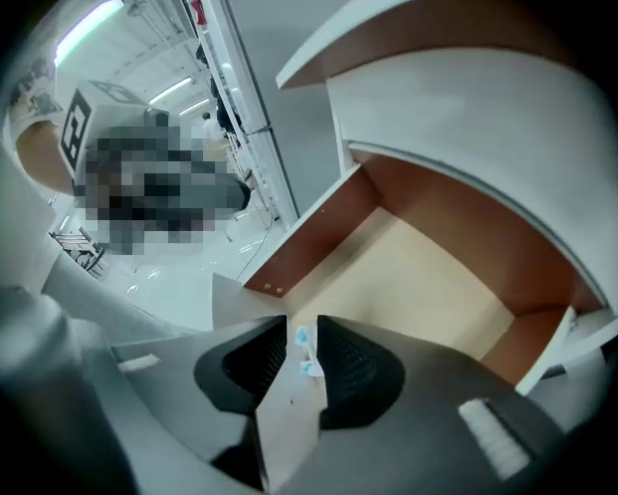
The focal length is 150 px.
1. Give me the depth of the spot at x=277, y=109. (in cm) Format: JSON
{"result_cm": 39.5}
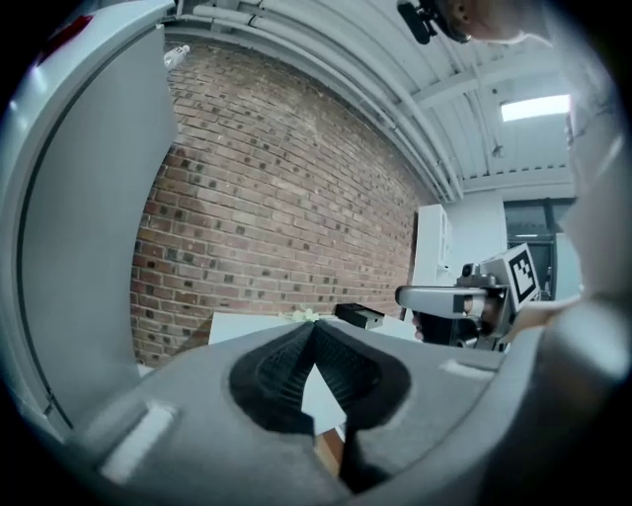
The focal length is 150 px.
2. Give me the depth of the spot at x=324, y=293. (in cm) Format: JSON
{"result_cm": 93.3}
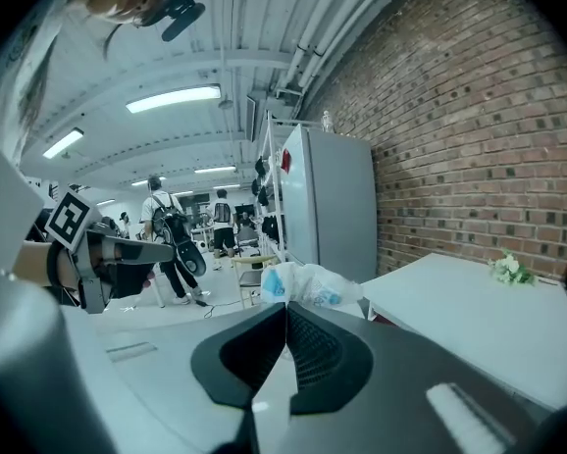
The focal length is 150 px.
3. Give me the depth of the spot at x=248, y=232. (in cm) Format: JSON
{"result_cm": 313.4}
